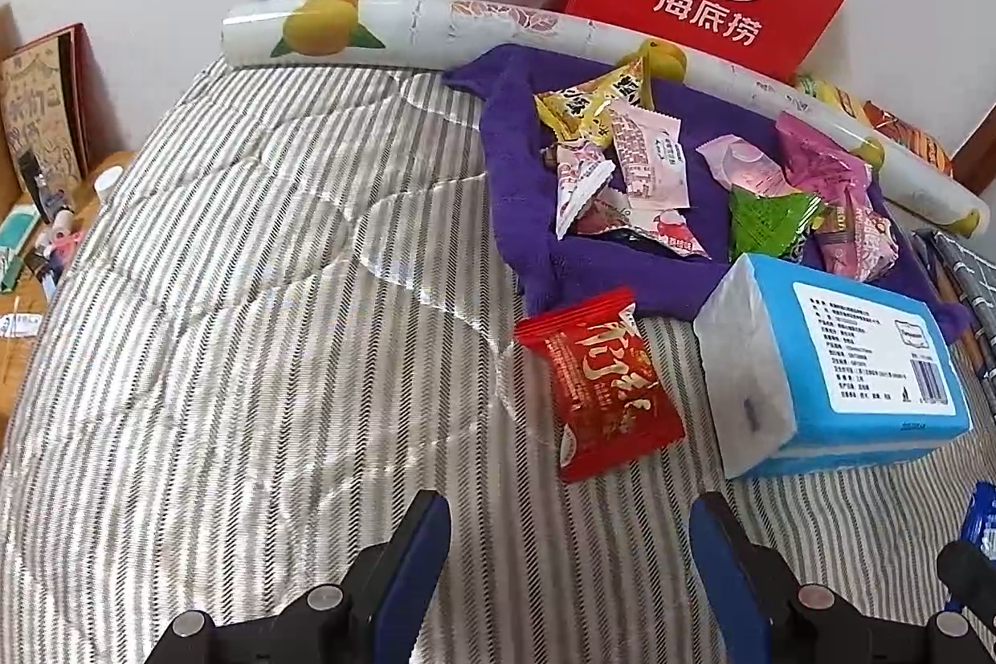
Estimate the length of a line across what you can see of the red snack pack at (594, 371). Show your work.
Physical size ≈ 6.8 cm
Edges: (573, 306), (625, 462)
Size in pixels = √((625 − 573)² + (462 − 306)²) = 164 px
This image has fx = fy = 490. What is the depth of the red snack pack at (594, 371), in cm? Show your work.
Depth = focal length × physical size ÷ size in pixels = 490 × 6.8 ÷ 164 = 20.3 cm
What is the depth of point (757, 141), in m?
0.36
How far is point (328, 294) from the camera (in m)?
0.20
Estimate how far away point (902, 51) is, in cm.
42.9
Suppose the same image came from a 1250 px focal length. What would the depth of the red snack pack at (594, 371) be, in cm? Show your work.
Depth = focal length × physical size ÷ size in pixels = 1250 × 6.8 ÷ 164 = 51.8 cm
